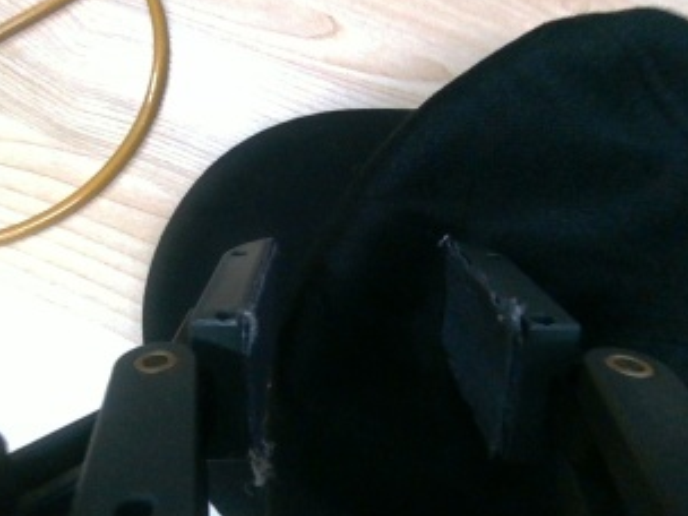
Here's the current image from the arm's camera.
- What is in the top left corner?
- It is a curved, gold-coloured cord or tube lying on a wood-grain surface.
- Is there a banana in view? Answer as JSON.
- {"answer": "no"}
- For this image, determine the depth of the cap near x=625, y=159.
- approximately 13.2 centimeters
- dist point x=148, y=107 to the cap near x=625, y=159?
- approximately 16.5 centimeters
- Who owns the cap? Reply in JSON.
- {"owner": null, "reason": "The photo can't show who owns it."}
